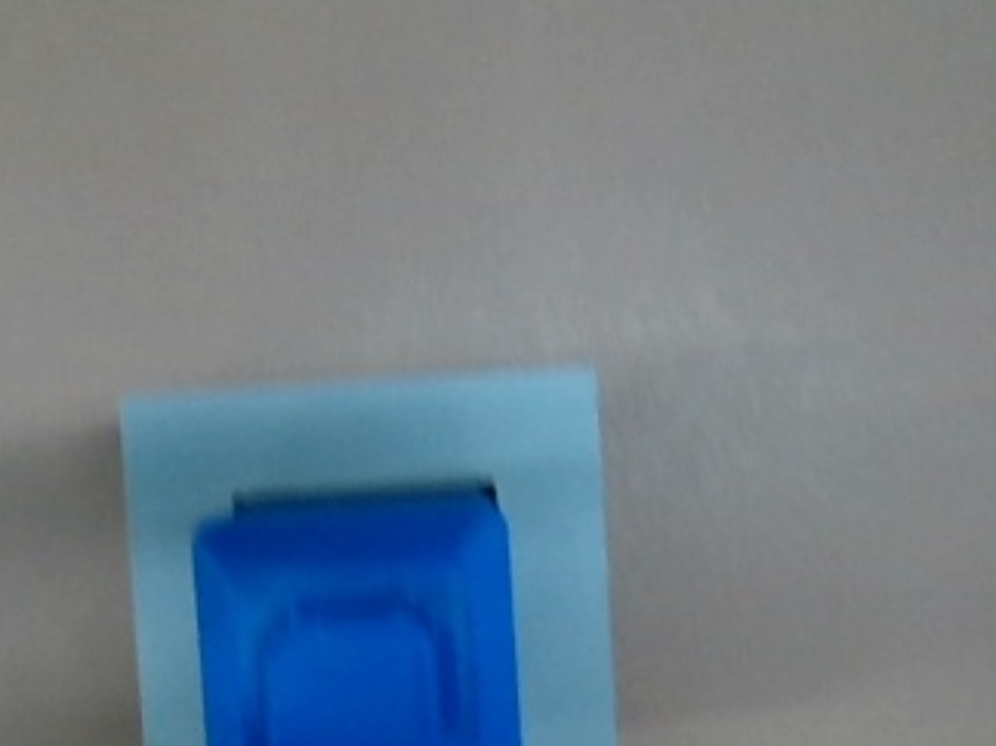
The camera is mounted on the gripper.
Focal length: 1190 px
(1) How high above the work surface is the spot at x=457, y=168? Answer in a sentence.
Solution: It's 0.0 cm up.
